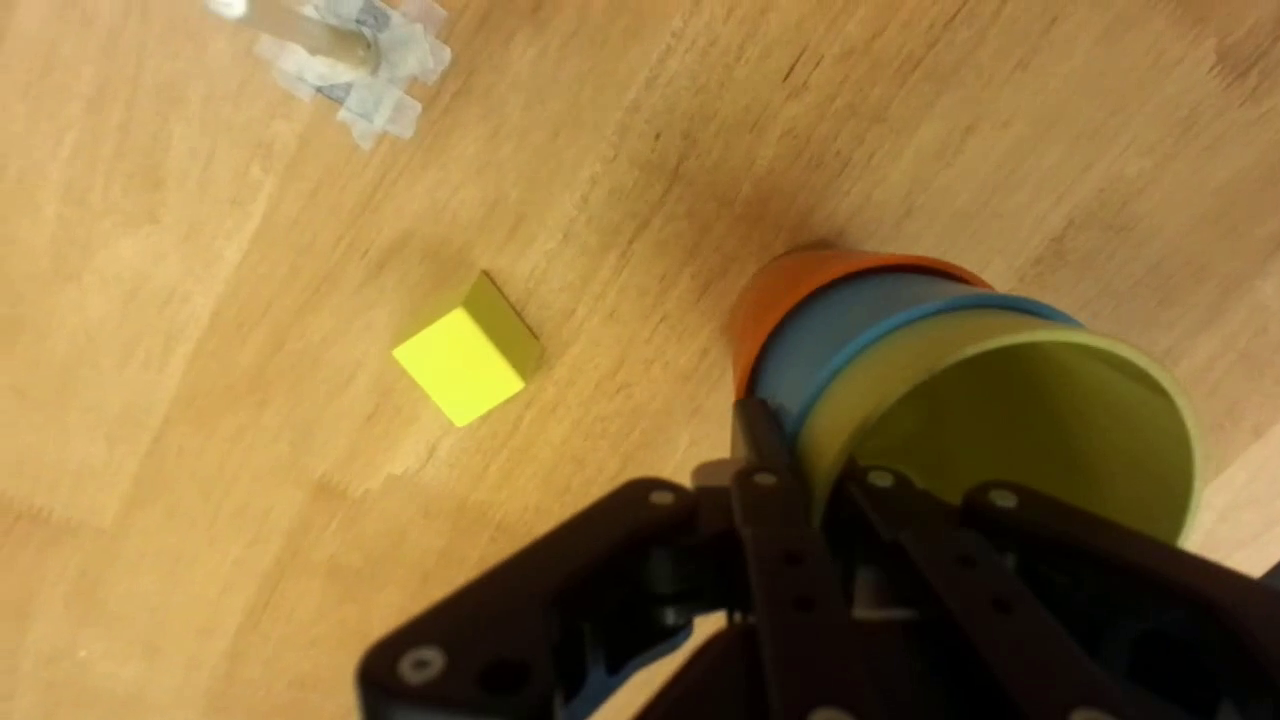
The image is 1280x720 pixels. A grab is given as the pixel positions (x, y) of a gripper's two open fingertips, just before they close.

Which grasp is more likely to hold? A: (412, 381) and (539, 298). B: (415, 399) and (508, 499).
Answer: A

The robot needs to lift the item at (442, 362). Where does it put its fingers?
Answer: [[417, 251], [514, 415]]

